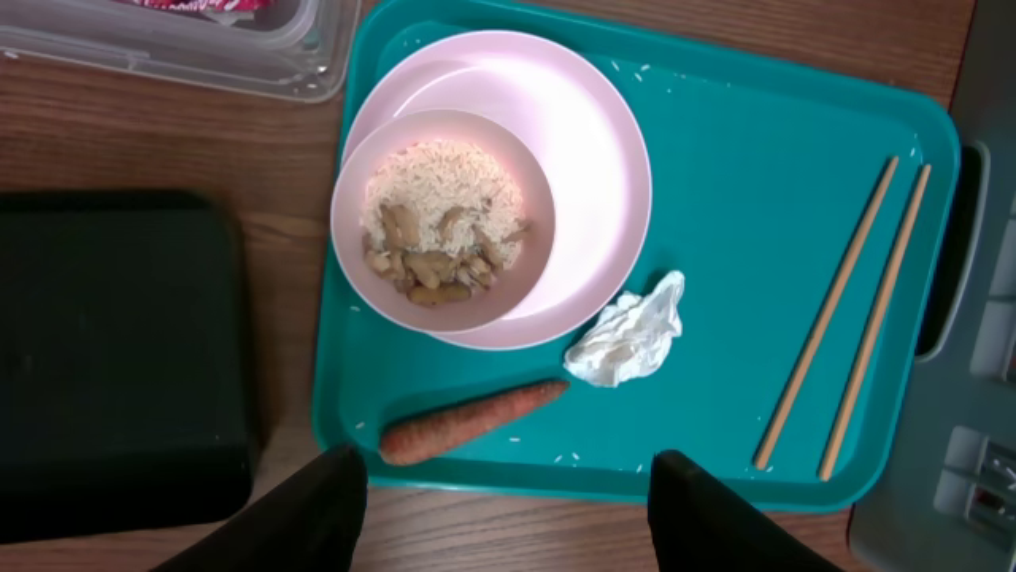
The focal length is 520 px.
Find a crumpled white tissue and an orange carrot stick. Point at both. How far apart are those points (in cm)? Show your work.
Crumpled white tissue: pixel (626, 331), depth ~ 33.4 cm
Orange carrot stick: pixel (473, 421), depth ~ 32.7 cm
Difference in the image plane ~ 11.3 cm
Depth difference = 33.4 - 32.7 = 0.7 cm
Straight-line distance = sqrt(difference in the image plane**2 + depth difference**2) = sqrt(11.3**2 + 0.7**2) = 11.3 cm
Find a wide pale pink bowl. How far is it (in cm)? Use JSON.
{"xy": [588, 143], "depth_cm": 32.1}
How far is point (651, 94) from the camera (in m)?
0.33
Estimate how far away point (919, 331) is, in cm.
37.4
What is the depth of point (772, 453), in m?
0.38
